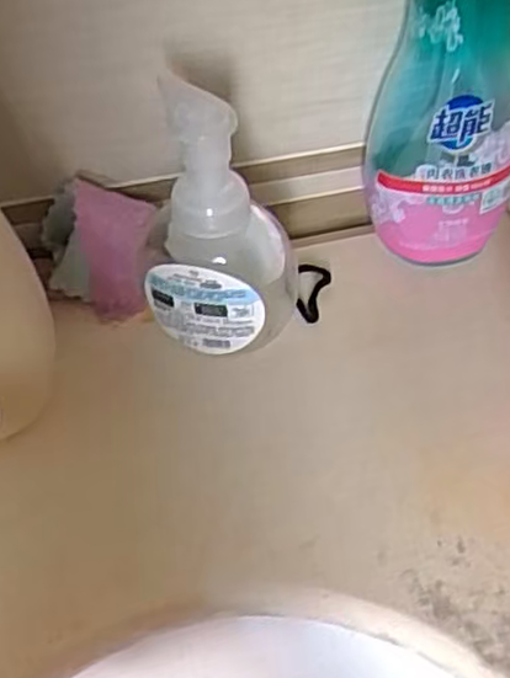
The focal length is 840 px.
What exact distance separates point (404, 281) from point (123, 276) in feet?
0.614

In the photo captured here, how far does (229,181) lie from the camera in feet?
1.476

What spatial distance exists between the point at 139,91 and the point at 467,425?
0.277 metres

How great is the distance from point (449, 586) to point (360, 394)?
0.126 meters

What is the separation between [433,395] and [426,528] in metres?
0.090

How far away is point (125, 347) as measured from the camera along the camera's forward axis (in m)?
0.539

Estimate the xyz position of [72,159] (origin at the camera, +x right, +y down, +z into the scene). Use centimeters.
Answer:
(-11.4, -11.2, 53.0)

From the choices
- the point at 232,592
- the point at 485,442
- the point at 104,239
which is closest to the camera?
the point at 232,592

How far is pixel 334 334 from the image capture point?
535 millimetres

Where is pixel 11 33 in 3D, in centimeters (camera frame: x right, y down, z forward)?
(-13.3, -16.7, 46.3)

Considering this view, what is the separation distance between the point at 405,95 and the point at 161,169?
0.165 meters

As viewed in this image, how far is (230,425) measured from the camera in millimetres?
493

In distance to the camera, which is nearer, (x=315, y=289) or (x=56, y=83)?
(x=56, y=83)

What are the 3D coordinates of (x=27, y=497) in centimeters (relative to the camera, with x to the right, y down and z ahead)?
(-12.1, 8.4, 46.6)

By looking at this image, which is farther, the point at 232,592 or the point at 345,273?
the point at 345,273

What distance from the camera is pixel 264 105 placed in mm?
528

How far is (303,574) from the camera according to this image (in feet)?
1.420

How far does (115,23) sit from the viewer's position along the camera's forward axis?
0.469m

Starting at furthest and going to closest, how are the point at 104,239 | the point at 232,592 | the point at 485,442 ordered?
1. the point at 104,239
2. the point at 485,442
3. the point at 232,592

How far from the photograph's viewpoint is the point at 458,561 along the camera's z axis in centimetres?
43.2

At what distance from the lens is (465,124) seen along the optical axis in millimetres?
487

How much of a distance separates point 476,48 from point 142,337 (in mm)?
268

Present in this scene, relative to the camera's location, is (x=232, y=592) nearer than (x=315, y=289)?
Yes
